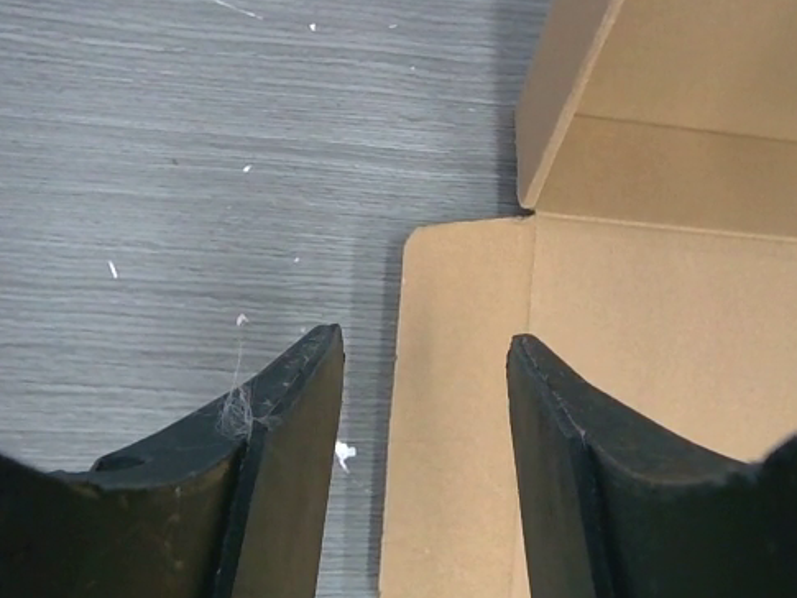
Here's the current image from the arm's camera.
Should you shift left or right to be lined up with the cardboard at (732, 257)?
Right
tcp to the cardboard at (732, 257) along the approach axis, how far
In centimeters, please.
11.2 centimeters
